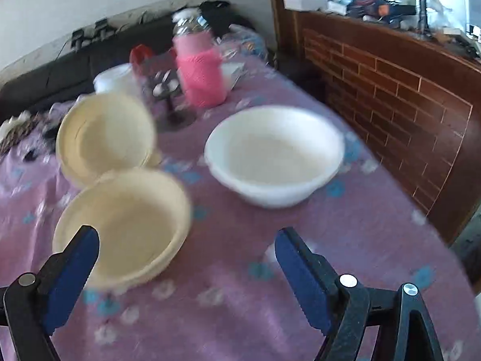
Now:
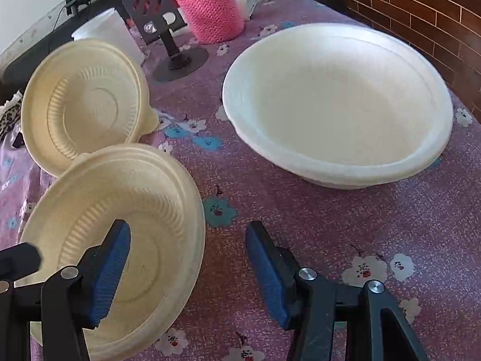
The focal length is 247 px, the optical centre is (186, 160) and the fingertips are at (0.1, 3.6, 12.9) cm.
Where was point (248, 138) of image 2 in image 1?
[218, 176]
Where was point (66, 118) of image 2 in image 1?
[88, 146]
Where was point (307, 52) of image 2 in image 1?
[264, 127]
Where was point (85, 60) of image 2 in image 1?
[111, 107]
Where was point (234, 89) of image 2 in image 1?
[212, 145]
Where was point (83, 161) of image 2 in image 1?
[110, 178]
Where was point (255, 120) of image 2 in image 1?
[225, 166]
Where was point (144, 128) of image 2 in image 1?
[151, 162]
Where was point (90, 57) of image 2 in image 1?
[115, 106]
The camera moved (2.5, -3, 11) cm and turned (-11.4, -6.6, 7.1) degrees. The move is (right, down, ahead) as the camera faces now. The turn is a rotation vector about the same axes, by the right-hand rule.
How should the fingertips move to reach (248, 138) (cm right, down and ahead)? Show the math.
Same point in image 1: (218, 176)
Lens distortion: too large to triangulate
Estimated depth ≈ 11.8 cm
Right of the camera = (x − centre x) × depth ÷ focal length = (248 − 186) × 11.8 ÷ 247 = 3.0 cm
Down from the camera = (y − centre y) × depth ÷ focal length = (138 − 160) × 11.8 ÷ 247 = -1.1 cm
Offset = (right, down, depth) − fingertips = (3.0, -1.1, 11.8) − (0.1, 3.6, 12.9) = (2.9, -4.7, -1.1) cm
Between the fingers? no
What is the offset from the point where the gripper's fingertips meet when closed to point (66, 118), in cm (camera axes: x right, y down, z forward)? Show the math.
Same point in image 1: (88, 146)
Lens distortion: too large to triangulate
Estimated depth ≈ 25.4 cm
Right of the camera ≈ -13.6 cm
Down from the camera ≈ -4.7 cm
Offset = (right, down, depth) − fingertips = (-13.6, -4.7, 25.4) − (0.1, 3.6, 12.9) = (-13.7, -8.3, 12.5) cm
Between the fingers? no
